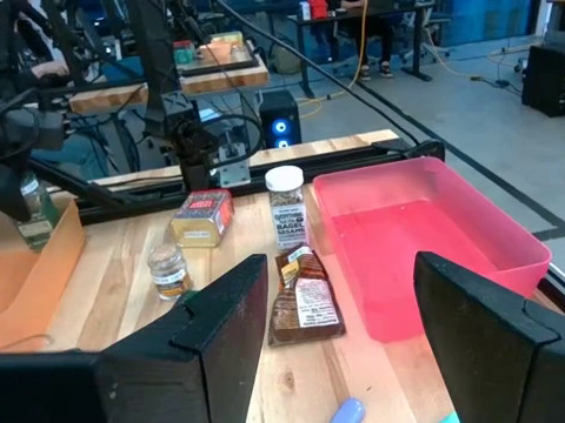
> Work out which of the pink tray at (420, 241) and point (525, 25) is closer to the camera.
pink tray at (420, 241)
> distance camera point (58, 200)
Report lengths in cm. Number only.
61
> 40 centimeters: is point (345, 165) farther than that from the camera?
yes
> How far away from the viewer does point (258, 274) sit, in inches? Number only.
4
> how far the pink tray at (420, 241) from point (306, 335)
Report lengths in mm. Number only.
216
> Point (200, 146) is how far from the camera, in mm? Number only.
610
